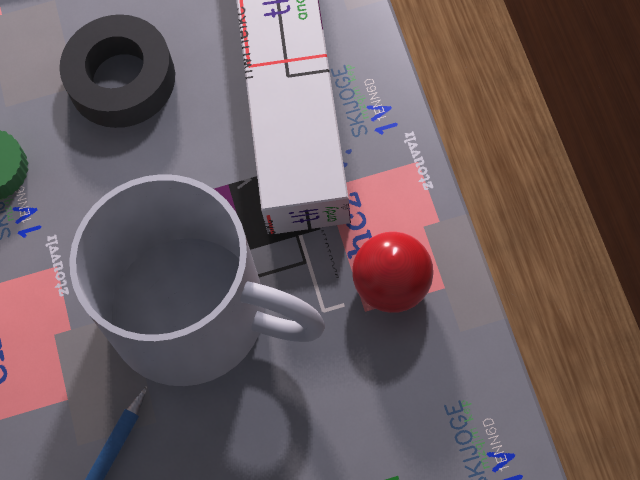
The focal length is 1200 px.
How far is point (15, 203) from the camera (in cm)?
63.9
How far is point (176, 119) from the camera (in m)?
0.651
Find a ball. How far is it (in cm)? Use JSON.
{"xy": [392, 272], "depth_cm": 57.0}
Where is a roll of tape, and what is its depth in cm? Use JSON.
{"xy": [105, 46], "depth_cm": 65.7}
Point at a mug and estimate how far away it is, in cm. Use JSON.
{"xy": [175, 279], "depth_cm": 61.2}
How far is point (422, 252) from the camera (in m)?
0.579
